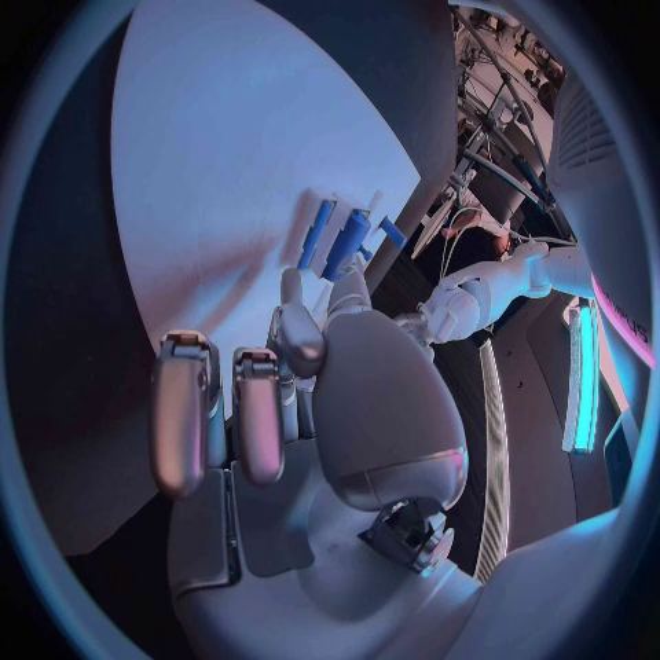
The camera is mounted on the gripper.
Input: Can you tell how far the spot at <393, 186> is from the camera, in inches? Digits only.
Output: 8.3
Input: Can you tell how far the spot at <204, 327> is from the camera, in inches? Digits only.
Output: 4.6
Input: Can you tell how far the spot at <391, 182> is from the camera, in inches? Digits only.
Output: 7.8
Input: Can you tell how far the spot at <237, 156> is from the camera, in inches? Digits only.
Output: 2.5
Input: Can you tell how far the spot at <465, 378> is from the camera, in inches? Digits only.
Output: 70.9
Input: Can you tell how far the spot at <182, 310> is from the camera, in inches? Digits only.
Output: 3.6
